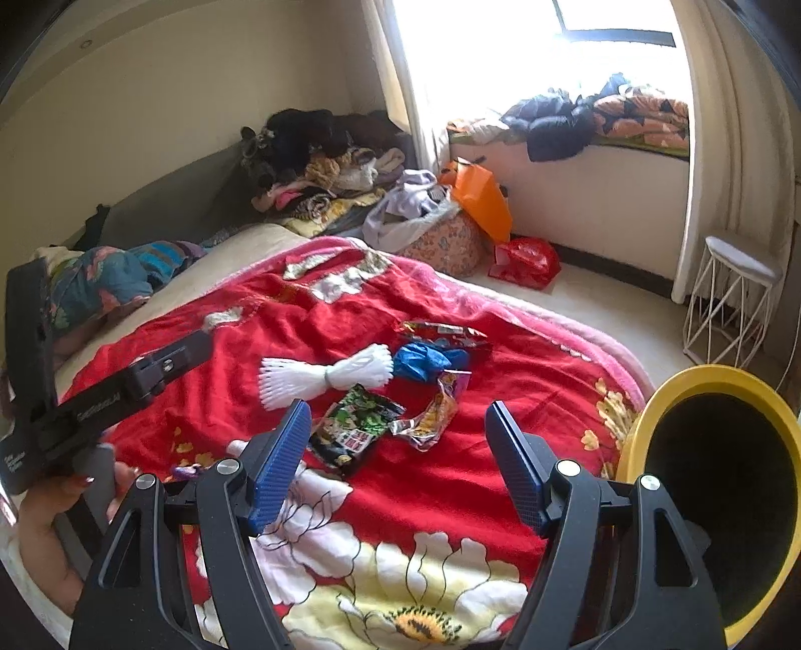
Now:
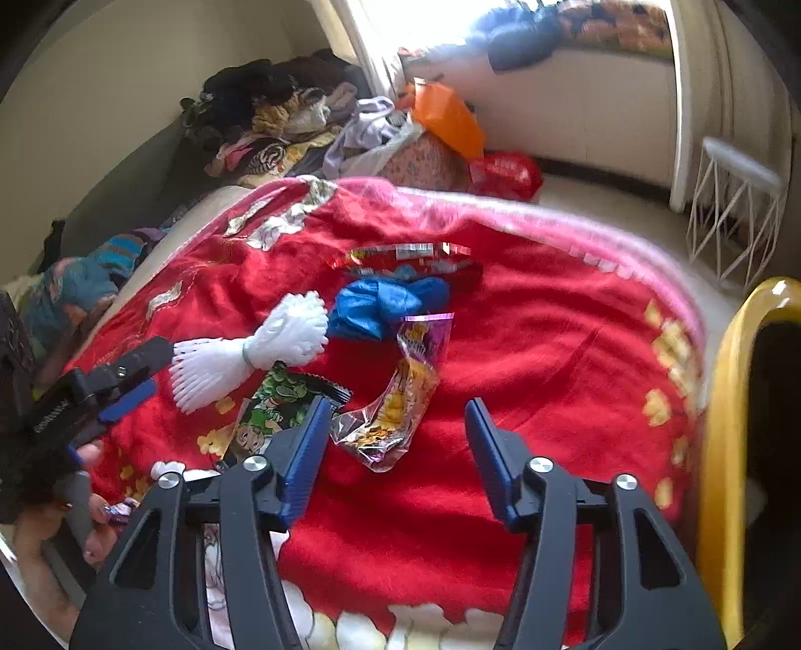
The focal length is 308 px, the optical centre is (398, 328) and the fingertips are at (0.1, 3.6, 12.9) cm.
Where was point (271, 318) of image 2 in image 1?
[358, 356]
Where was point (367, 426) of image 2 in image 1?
[412, 428]
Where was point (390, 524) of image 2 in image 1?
[420, 485]
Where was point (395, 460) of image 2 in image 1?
[430, 446]
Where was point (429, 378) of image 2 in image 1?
[452, 406]
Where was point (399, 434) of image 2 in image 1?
[433, 433]
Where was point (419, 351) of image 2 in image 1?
[449, 390]
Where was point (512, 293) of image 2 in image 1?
[508, 364]
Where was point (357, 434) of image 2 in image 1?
[407, 431]
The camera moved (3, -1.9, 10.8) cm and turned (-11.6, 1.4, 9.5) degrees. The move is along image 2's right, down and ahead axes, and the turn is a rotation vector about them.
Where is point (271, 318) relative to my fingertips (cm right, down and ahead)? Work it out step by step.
Match in image 1: (358, 356)
Lens distortion: too large to triangulate
Estimated depth ≈ 16.5 cm
Right of the camera ≈ -7.2 cm
Down from the camera ≈ -0.6 cm
Offset = (right, down, depth) − fingertips = (-7.2, -0.6, 16.5) − (0.1, 3.6, 12.9) = (-7.3, -4.2, 3.6) cm
Between the fingers? no
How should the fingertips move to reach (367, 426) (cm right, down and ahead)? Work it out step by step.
Match in image 1: (412, 428)
Lens distortion: small
Without the rotation = (412, 428) rotated by (11.6, -1.4, -9.5) degrees = (415, 360)
Shift in y = 360 − 426 = -66 px
Pixels from centre = 360 − 328 = 32 px
Depth = (focal length × move down − pixels from centre × move ahead) ÷ shift = (308 × (-1.9) − 32 × 10.8) ÷ (-66) = (-585.2 − 345.6) ÷ (-66) = -930.8 ÷ (-66) = 14.1 cm
Right of the camera ≈ -1.5 cm
Down from the camera ≈ 4.7 cm
Offset = (right, down, depth) − fingertips = (-1.5, 4.7, 14.1) − (0.1, 3.6, 12.9) = (-1.6, 1.1, 1.2) cm
Between the fingers? maybe
